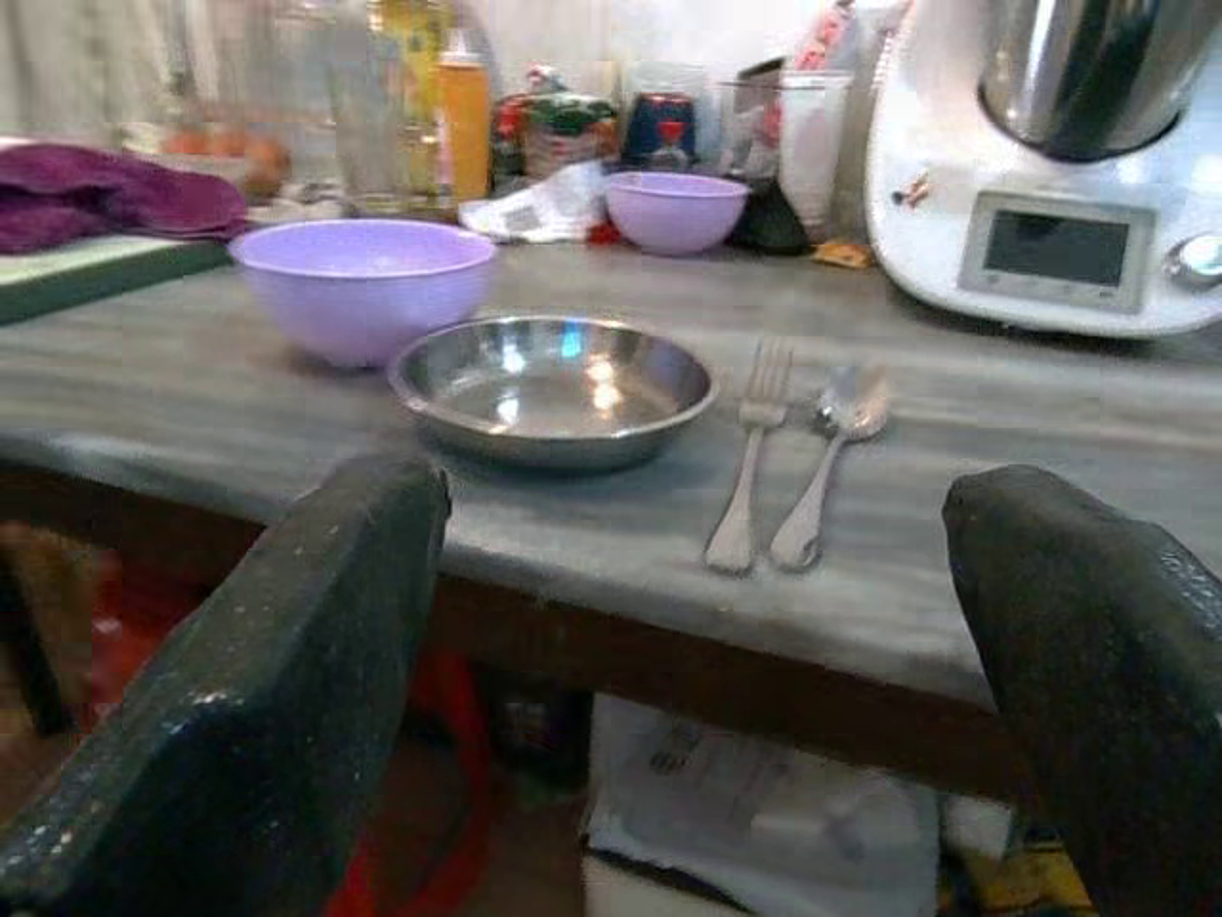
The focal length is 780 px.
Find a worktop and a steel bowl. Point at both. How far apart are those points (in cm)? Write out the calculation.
Worktop: pixel (230, 413), depth ≈ 38.5 cm
Steel bowl: pixel (552, 390), depth ≈ 40.7 cm
Difference in the image plane ≈ 16.0 cm
Depth difference = 40.7 - 38.5 = 2.2 cm
Straight-line distance = √(difference in the image plane² + depth difference²) = √(16.0² + 2.2²) = 16.2 cm
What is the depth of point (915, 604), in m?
0.280
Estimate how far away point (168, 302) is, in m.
0.534
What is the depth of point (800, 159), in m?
0.794
